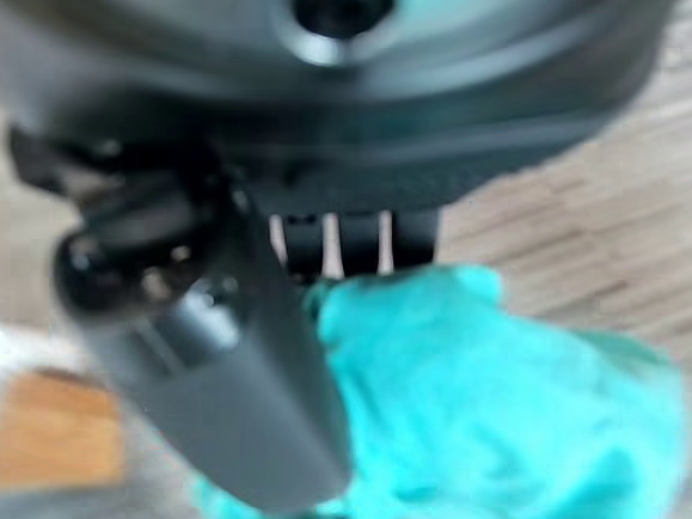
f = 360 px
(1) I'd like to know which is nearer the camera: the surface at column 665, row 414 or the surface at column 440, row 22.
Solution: the surface at column 440, row 22
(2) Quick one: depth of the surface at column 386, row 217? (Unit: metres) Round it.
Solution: around 0.13 meters
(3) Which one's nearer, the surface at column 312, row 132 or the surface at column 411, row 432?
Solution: the surface at column 312, row 132
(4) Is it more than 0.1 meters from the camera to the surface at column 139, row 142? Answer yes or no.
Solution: no
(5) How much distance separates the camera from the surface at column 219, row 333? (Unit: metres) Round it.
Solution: around 0.06 meters
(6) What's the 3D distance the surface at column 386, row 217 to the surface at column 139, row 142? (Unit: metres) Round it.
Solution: around 0.08 meters
